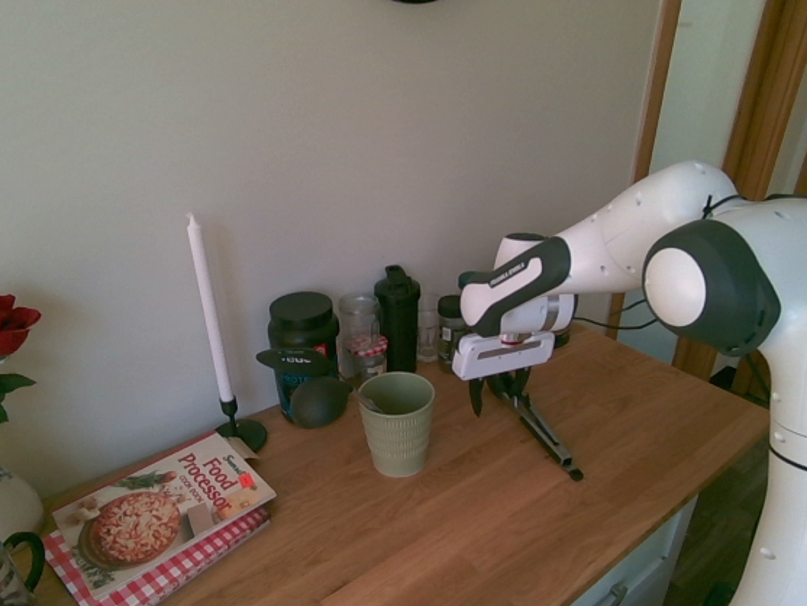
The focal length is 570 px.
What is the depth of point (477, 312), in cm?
83.6
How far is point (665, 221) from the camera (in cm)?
55.7
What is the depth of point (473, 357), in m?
0.987
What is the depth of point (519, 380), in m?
1.083
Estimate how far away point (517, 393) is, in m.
1.095
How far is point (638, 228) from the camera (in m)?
0.585
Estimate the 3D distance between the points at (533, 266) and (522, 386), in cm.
41.4
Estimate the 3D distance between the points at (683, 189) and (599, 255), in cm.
12.4
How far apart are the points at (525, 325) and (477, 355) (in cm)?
15.8
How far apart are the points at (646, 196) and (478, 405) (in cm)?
56.2
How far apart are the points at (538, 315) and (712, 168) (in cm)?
33.6
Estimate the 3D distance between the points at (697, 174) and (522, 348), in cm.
51.8
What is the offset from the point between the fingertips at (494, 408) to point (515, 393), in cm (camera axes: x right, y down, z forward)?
3.9, -2.8, 0.0
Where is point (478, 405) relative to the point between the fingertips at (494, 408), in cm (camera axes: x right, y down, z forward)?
-3.6, -1.0, -4.1
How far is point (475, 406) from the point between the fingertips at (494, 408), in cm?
5.6
